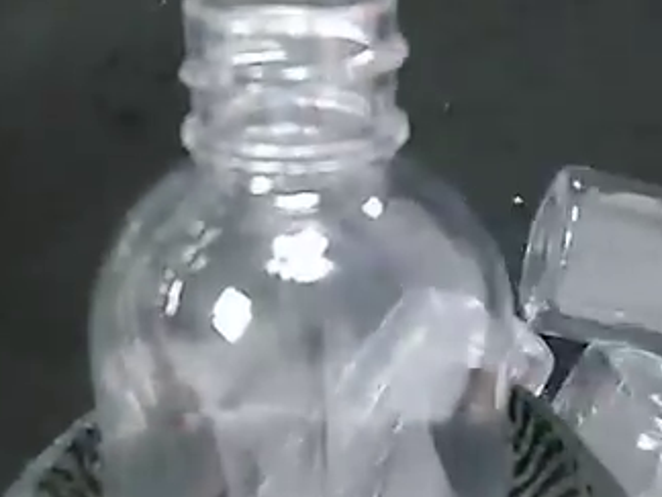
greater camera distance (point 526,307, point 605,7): Point 605,7
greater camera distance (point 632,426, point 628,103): Point 628,103
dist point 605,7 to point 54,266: 6.5 inches
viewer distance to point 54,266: 9.4 inches
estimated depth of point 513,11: 10.2 inches
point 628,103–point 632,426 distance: 3.5 inches
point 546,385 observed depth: 8.9 inches
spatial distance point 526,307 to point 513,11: 3.4 inches
